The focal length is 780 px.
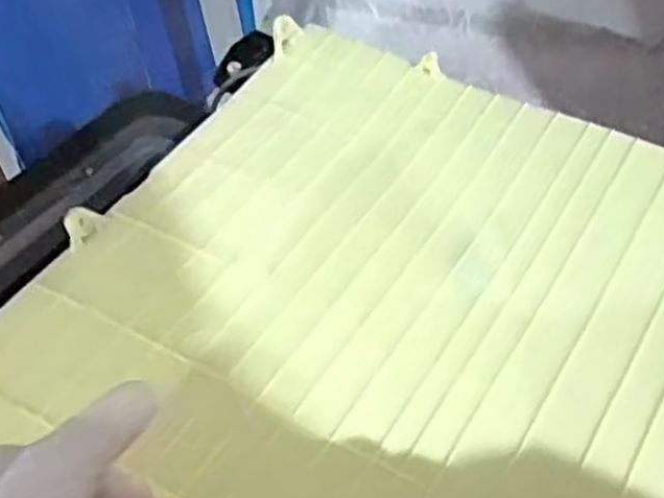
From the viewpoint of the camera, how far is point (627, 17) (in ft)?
5.61

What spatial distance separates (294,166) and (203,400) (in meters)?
0.19

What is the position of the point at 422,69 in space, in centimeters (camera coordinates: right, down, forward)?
(7.3, -14.0, 62.9)

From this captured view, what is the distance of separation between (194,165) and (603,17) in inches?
57.42

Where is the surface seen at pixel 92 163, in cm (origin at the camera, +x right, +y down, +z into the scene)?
(-17.5, -6.1, 62.9)

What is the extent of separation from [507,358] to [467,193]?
0.13m

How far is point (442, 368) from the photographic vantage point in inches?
18.01

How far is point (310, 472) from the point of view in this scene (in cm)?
41.9

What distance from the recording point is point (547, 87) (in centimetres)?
171.3

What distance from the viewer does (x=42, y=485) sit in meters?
0.21

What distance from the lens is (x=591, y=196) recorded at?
1.724 ft

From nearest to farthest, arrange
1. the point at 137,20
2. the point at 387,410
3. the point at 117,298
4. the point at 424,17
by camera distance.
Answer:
the point at 387,410
the point at 117,298
the point at 137,20
the point at 424,17

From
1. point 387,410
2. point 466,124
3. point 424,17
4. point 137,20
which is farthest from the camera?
point 424,17

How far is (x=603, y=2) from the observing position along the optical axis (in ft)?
5.72

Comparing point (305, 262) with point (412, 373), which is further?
point (305, 262)

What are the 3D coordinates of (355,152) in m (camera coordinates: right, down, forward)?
(0.019, -0.068, 0.577)

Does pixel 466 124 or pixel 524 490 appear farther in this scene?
pixel 466 124

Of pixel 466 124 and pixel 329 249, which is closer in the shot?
pixel 329 249

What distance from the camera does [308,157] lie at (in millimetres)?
574

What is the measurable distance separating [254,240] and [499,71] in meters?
1.35

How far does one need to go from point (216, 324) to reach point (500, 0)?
142.7cm

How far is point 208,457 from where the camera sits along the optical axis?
0.43 metres

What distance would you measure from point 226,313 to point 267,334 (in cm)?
3.1
